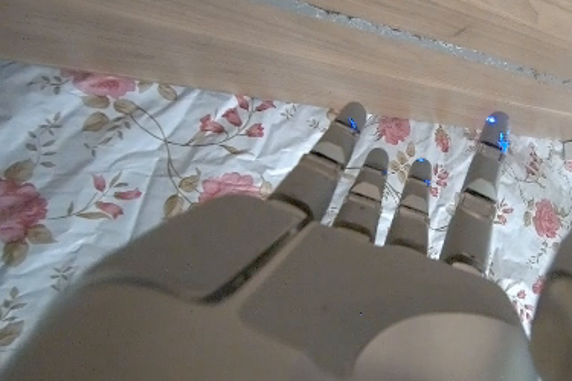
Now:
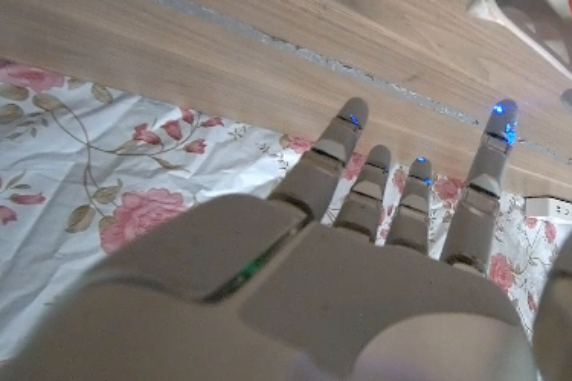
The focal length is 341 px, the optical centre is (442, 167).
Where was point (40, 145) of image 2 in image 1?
[128, 146]
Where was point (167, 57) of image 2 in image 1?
[226, 47]
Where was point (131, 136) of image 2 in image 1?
[199, 128]
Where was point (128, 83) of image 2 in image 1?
[189, 78]
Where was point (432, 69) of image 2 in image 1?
[480, 19]
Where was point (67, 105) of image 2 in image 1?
[142, 107]
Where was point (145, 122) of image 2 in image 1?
[208, 113]
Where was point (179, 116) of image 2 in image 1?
[235, 104]
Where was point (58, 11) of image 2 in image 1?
[133, 17]
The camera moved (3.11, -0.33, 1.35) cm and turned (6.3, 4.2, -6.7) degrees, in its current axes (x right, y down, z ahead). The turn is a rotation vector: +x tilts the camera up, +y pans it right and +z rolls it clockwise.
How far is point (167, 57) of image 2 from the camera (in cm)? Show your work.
In image 1: (226, 47)
Lens distortion: small, but non-square pixels can throw off triangulation
Estimated depth: about 31.1 cm
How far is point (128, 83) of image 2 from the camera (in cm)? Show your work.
In image 1: (189, 78)
Lens distortion: small, but non-square pixels can throw off triangulation
Estimated depth: about 37.9 cm
